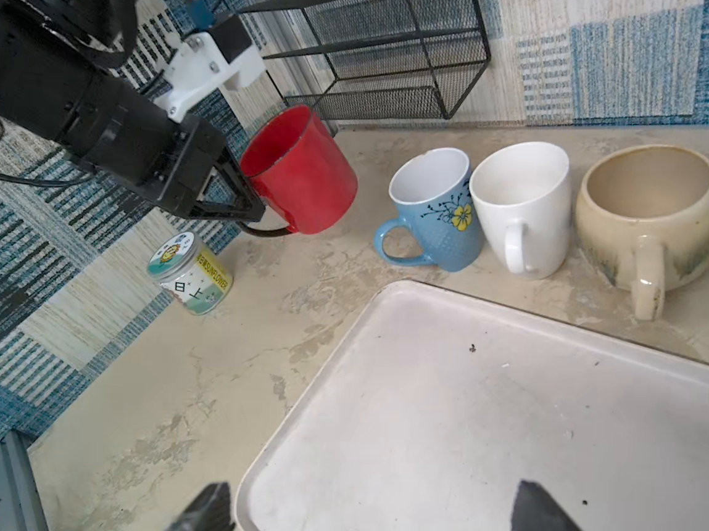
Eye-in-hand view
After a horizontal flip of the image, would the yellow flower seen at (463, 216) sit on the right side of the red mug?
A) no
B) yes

A

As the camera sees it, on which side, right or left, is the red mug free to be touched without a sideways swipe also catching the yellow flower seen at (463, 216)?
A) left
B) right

A

